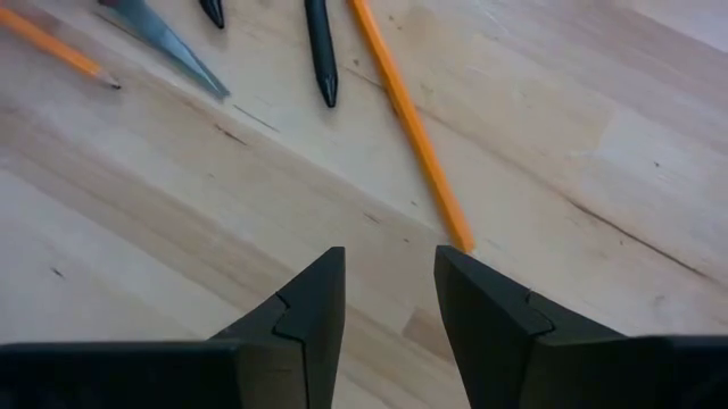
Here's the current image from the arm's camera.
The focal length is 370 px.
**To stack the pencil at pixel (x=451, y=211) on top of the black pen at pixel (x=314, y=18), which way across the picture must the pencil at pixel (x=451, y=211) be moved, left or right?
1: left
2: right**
1: left

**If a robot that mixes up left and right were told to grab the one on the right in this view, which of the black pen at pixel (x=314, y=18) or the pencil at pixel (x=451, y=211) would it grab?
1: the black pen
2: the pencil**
1: the black pen

